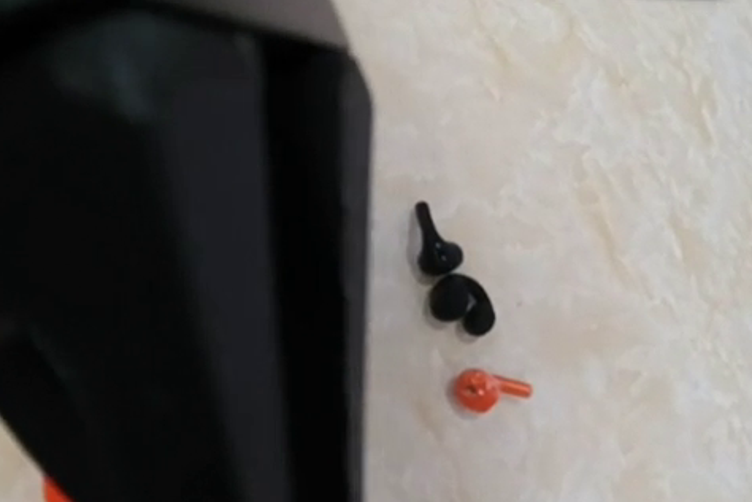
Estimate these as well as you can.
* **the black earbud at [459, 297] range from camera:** 30.5 cm
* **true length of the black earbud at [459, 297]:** 2.7 cm
